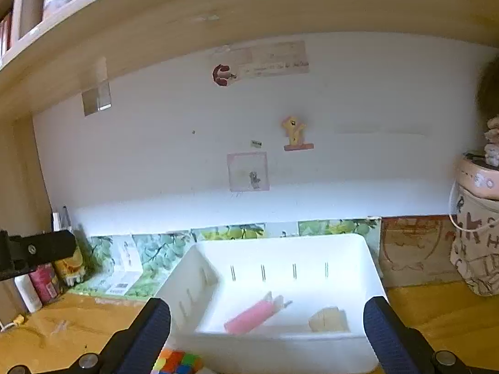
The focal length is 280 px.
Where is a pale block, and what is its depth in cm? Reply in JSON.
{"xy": [327, 320], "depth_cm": 37.8}
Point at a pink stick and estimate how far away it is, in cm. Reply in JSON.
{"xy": [250, 316], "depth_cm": 42.4}
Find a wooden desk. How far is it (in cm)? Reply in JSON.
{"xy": [470, 340], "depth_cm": 30.4}
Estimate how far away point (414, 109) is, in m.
0.417
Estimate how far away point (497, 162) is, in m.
0.355
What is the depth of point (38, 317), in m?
0.454
